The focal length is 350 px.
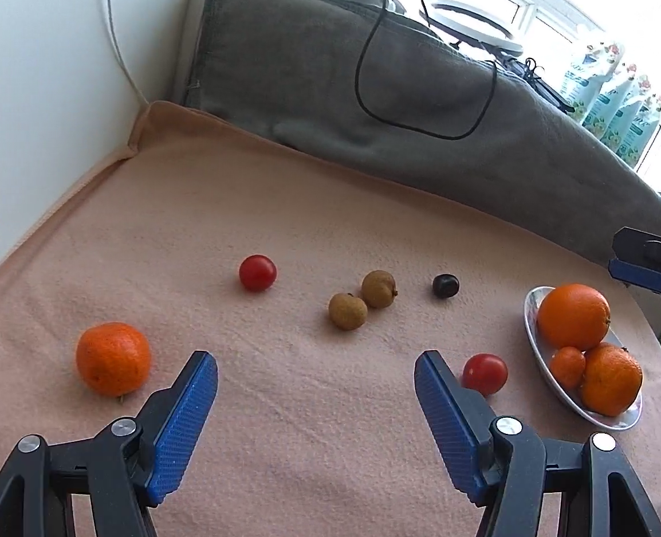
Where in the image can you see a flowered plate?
(536, 336)

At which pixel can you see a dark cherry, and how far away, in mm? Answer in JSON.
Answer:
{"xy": [445, 286], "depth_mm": 297}

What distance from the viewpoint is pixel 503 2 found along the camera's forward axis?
2.679ft

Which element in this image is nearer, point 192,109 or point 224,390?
point 224,390

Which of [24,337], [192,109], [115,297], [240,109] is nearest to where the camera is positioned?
[24,337]

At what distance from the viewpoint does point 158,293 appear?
0.209 meters

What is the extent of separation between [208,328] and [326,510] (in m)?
0.126

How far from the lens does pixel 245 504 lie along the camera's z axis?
0.444 feet

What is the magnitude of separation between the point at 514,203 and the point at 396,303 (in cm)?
26.2

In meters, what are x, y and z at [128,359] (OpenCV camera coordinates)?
(-0.096, 0.044, 0.144)

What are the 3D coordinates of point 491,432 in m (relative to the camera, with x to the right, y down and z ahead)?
(0.039, 0.040, 0.072)

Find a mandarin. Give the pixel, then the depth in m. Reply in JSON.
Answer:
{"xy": [113, 357], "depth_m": 0.139}

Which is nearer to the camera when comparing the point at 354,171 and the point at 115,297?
the point at 115,297

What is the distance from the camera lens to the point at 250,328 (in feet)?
0.708

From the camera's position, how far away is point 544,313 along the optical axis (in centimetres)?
28.5

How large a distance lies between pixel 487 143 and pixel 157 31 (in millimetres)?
386

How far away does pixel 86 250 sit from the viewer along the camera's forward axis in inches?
8.24

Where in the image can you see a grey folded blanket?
(381,112)

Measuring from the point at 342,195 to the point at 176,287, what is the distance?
0.217 meters

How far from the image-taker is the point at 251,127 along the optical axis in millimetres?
386

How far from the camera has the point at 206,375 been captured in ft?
0.339
